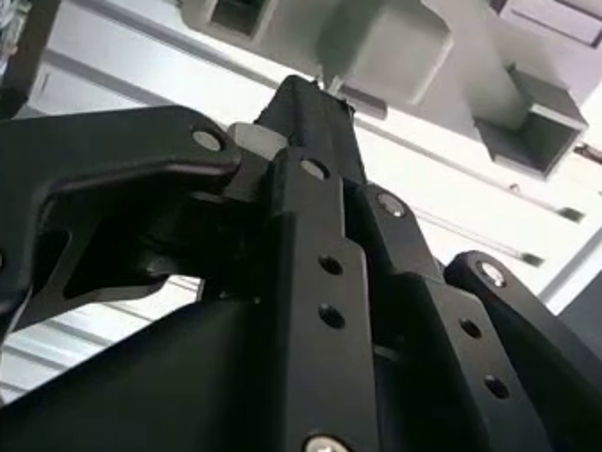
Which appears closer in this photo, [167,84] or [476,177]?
[167,84]

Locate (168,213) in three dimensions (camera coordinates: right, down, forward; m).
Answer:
(-0.021, -0.002, 0.110)

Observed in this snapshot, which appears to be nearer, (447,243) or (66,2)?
(66,2)

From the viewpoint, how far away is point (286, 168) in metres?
0.120

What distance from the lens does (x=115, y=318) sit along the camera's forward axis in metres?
0.486

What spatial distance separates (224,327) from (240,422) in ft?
0.049

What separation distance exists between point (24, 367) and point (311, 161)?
0.453 m

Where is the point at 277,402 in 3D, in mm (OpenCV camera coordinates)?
(-2, 17, 72)

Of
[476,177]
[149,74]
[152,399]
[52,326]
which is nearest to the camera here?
[152,399]

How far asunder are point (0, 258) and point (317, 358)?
36 millimetres

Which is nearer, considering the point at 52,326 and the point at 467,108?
the point at 467,108

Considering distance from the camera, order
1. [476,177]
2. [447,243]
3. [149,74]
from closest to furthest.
1. [149,74]
2. [476,177]
3. [447,243]

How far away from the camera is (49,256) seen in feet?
0.319

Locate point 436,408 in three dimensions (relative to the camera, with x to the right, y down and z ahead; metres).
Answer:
(0.016, 0.022, 0.090)

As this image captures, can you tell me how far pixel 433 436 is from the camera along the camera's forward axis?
8.8 cm

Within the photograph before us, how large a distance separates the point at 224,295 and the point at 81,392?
44 mm

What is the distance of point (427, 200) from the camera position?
16.92 inches

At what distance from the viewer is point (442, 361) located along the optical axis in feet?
0.304

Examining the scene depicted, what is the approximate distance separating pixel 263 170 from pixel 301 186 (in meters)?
0.013

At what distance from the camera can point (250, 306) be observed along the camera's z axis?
0.096m

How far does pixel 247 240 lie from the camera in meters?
0.116

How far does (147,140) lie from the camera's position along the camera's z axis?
10.7 cm
